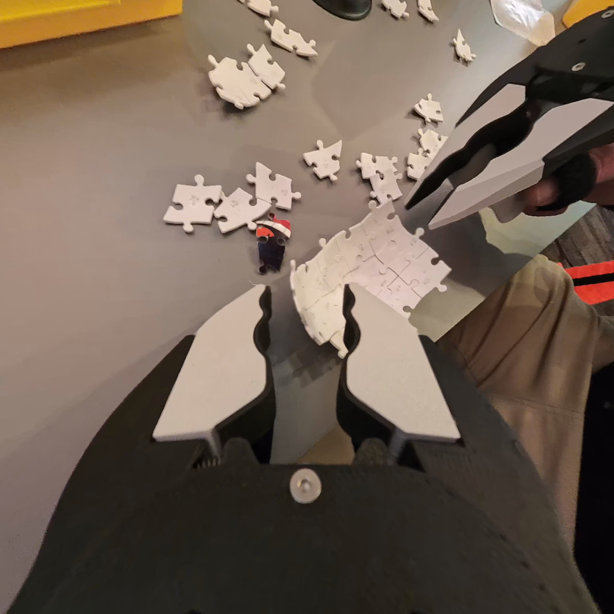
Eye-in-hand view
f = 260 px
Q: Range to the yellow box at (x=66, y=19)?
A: 15.2 cm.
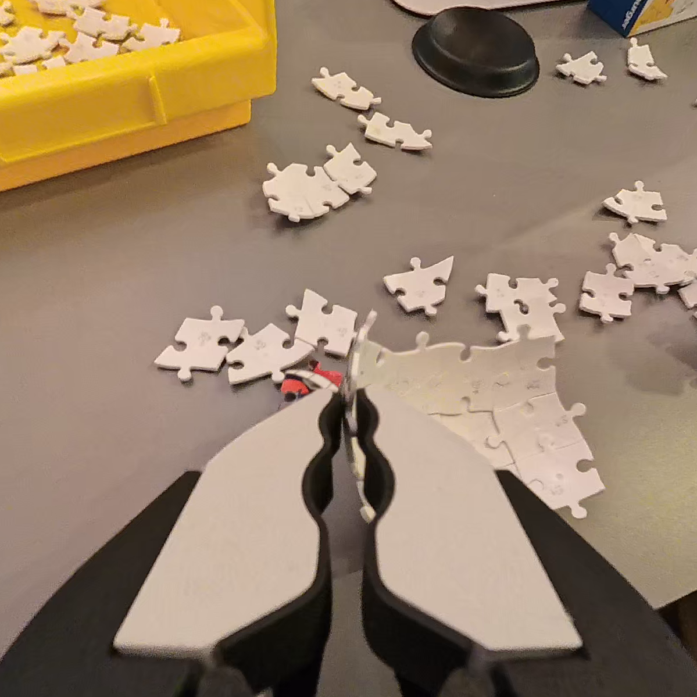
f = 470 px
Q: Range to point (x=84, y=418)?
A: 19.2 cm.
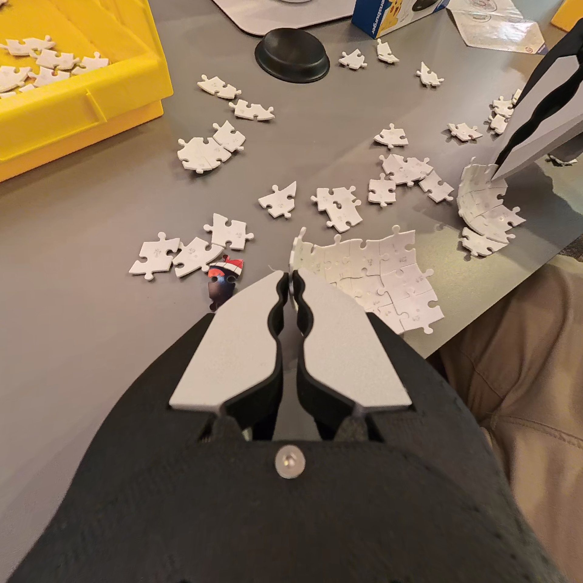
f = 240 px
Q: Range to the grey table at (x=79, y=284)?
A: 17.5 cm.
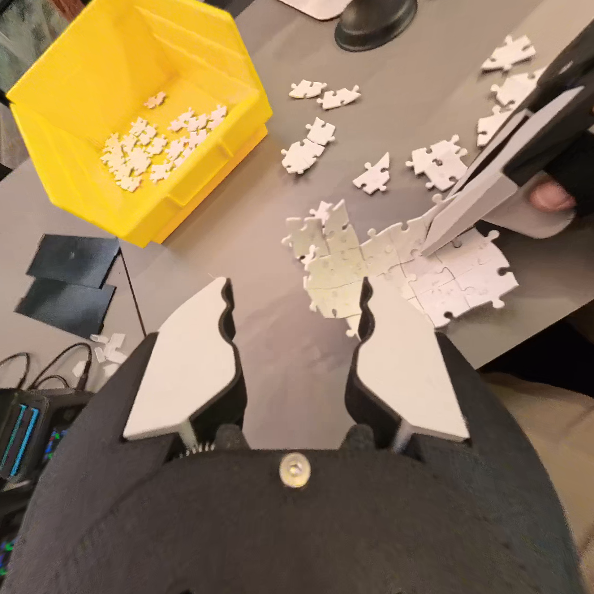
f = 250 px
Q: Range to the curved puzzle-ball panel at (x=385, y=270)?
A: 19.1 cm.
